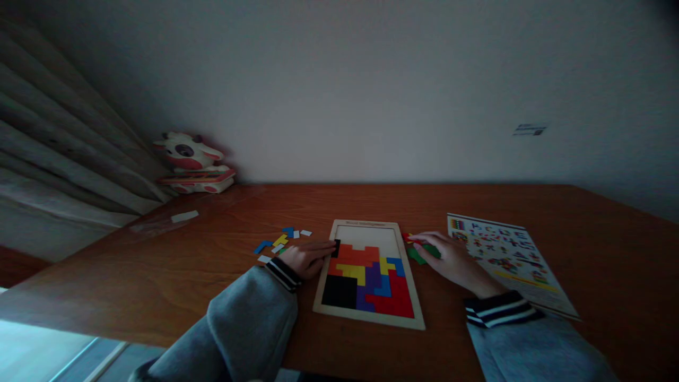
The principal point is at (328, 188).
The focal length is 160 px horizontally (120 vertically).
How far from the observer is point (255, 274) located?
0.28 m

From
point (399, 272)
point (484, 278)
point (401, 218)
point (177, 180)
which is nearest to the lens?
point (484, 278)

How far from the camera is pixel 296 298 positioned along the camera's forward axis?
0.943 feet

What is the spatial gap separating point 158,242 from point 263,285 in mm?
422

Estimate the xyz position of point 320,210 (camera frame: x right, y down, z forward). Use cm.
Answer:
(-2.5, 9.5, 53.1)

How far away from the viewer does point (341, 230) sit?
0.44m

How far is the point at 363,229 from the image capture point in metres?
0.44

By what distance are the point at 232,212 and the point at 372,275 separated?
495mm

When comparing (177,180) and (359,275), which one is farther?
(177,180)

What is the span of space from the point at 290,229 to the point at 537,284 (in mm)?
525

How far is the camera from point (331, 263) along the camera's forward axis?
1.155ft

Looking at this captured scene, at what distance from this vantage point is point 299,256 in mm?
313

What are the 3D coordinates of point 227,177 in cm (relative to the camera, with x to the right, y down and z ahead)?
(-42.0, -6.0, 67.7)

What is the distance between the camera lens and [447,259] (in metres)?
0.29

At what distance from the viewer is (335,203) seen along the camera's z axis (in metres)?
0.56

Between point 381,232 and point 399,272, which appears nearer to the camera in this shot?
point 399,272

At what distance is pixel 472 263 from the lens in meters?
0.28

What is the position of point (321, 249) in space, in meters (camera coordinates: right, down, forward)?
(-0.015, 0.175, 0.356)

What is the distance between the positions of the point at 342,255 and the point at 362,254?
4.7 centimetres

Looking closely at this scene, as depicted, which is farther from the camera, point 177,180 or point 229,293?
point 177,180

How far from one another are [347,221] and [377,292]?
0.709 feet

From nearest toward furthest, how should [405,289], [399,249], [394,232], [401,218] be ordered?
[405,289], [399,249], [394,232], [401,218]

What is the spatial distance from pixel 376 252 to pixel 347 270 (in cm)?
8.4
